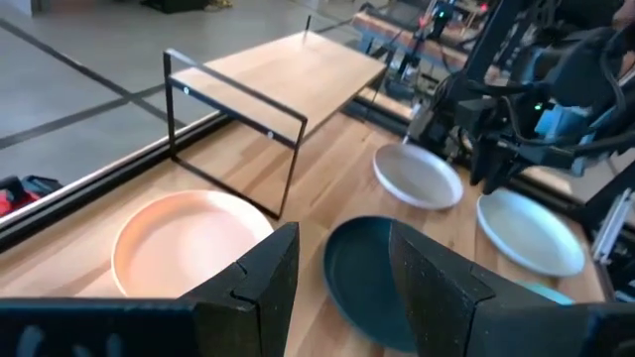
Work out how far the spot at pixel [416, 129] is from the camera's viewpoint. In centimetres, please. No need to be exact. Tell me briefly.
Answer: Looking through the camera, the spot at pixel [416, 129] is about 76 cm away.
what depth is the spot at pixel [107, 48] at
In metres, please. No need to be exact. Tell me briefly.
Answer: In this image, the depth of the spot at pixel [107, 48] is roughly 2.48 m.
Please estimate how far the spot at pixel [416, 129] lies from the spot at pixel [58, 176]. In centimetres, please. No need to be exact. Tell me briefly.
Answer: From the spot at pixel [416, 129] to the spot at pixel [58, 176] it is 161 cm.
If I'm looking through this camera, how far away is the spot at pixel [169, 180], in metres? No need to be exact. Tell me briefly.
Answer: The range from the camera to the spot at pixel [169, 180] is 0.48 m.
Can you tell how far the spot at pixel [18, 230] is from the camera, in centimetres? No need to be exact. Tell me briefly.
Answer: The z-distance from the camera to the spot at pixel [18, 230] is 35 cm.
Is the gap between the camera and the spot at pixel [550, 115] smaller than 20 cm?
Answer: no
